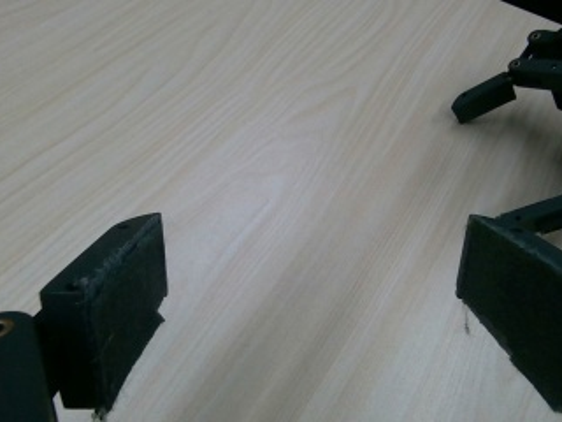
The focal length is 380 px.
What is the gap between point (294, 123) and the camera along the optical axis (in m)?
0.278

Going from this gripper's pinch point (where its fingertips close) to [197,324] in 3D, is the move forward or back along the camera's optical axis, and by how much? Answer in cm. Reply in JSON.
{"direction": "forward", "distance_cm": 8.4}

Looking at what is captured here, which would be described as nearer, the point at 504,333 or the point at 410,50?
the point at 504,333

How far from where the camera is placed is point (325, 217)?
23.8 cm

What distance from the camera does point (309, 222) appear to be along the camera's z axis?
0.235m

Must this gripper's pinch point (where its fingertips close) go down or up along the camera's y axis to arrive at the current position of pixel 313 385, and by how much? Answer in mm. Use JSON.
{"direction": "down", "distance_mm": 79}

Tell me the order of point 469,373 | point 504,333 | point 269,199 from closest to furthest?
point 504,333, point 469,373, point 269,199

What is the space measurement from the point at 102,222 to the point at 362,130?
18.7cm

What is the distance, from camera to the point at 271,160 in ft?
0.844

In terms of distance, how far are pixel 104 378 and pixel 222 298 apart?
13.8cm

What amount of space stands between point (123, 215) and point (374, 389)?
168mm

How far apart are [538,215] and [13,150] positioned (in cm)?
32.4

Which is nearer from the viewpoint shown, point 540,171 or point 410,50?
point 540,171

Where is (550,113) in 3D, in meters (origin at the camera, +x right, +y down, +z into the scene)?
(0.220, -0.080, 0.310)

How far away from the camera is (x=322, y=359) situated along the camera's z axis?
193 mm

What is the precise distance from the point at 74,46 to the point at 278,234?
0.231 m

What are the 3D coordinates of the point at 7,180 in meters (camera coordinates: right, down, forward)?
(-0.168, -0.019, 0.231)

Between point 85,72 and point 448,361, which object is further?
point 85,72

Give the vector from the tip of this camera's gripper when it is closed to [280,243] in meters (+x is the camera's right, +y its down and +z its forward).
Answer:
(-0.010, 0.013, 0.113)

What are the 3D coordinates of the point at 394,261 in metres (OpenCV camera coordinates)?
(0.067, 0.030, 0.227)

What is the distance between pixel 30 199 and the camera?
225 mm

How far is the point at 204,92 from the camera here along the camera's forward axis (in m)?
0.286

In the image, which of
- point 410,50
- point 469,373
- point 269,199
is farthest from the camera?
point 410,50

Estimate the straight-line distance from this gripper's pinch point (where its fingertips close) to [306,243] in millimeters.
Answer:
115

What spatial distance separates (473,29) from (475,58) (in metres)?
0.048

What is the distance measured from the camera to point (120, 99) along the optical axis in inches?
10.79

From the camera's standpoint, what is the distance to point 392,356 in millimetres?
197
